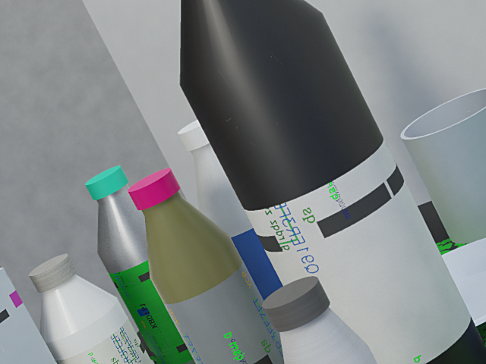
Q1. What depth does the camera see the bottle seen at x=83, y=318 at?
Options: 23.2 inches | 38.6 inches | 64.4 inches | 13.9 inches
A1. 38.6 inches

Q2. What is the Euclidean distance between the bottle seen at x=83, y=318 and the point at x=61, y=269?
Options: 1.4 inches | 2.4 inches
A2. 1.4 inches

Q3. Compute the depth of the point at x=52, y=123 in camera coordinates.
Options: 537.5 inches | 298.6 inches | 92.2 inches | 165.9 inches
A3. 165.9 inches

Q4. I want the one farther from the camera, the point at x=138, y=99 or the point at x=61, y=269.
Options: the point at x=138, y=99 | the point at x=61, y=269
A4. the point at x=138, y=99

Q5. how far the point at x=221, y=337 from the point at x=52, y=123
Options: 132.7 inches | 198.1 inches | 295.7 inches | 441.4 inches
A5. 132.7 inches

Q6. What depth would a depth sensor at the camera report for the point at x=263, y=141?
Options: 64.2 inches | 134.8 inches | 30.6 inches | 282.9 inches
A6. 30.6 inches

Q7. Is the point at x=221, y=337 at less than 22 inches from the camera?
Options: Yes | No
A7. No

